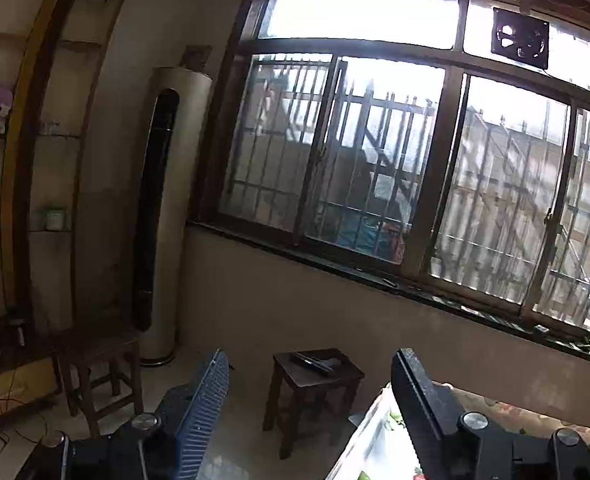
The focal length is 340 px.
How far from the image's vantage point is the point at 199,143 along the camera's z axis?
1.92 meters

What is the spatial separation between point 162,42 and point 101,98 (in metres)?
0.47

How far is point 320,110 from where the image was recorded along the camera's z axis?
167.2 centimetres

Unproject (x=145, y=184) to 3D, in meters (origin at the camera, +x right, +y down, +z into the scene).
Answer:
(-0.761, -0.293, 1.573)

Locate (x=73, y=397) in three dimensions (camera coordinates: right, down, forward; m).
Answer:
(-1.029, 0.687, 1.156)

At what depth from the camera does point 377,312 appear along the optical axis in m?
1.49

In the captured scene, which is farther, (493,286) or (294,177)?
(294,177)

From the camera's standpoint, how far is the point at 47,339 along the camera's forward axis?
120.5 cm

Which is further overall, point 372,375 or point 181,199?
point 181,199

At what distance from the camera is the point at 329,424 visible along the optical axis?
1.55 meters

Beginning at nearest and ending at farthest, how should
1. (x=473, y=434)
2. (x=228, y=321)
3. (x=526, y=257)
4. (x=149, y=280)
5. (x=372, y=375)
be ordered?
(x=473, y=434), (x=526, y=257), (x=372, y=375), (x=149, y=280), (x=228, y=321)

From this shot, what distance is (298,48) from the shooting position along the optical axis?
170.1 cm

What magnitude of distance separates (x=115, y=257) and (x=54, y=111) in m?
0.88

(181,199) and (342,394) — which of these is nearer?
(342,394)

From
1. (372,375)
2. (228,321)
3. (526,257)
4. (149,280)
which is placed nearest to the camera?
(526,257)

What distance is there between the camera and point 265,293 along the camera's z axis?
176.4 cm

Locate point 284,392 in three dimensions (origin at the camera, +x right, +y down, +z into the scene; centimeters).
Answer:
(-5.5, 69.5, 142.5)

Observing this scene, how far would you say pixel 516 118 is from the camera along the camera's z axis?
4.114 ft

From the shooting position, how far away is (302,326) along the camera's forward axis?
167.9cm

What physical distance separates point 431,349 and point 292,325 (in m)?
0.72

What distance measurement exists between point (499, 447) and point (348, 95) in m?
1.78

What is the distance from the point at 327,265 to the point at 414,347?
1.861 feet

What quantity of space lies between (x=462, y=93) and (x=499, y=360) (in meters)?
1.26
